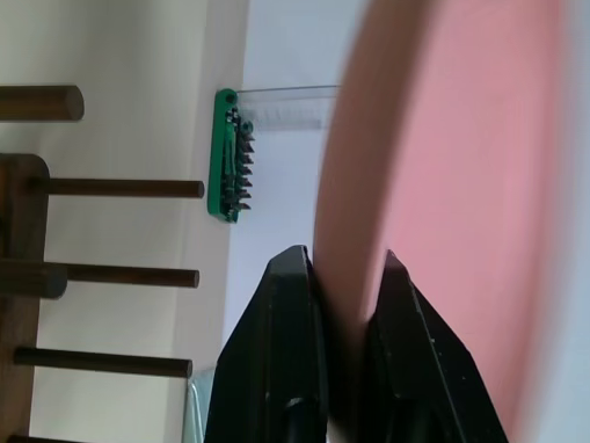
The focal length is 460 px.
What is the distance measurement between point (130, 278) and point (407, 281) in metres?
0.144

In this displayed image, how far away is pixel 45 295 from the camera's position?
0.350ft

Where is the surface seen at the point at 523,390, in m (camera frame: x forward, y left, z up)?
(0.205, -0.102, -0.075)

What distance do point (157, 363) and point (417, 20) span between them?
0.170m

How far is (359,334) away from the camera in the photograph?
6.8 centimetres

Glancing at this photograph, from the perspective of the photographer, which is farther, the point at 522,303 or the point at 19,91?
the point at 522,303

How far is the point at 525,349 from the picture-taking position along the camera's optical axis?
0.708 ft

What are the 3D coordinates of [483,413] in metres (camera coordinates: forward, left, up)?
(0.061, -0.025, -0.026)

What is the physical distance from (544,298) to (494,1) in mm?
145

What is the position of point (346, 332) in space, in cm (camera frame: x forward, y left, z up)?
(6.9, -0.8, -1.7)

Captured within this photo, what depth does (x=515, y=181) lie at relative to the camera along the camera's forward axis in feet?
0.698

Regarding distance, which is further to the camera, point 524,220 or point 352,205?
point 524,220

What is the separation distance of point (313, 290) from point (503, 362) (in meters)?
0.168

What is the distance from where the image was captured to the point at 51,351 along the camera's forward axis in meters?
0.195

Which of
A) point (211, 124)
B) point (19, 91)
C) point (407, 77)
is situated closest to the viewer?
point (407, 77)

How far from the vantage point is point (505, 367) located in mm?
204

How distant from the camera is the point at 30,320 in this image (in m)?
0.208

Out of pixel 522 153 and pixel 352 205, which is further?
pixel 522 153

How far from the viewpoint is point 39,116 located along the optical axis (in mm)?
113

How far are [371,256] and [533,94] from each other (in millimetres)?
179

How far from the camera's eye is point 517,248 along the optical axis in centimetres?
21.9

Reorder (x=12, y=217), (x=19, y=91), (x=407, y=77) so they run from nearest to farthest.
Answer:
(x=407, y=77) < (x=19, y=91) < (x=12, y=217)

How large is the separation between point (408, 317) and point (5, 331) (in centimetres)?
19.1
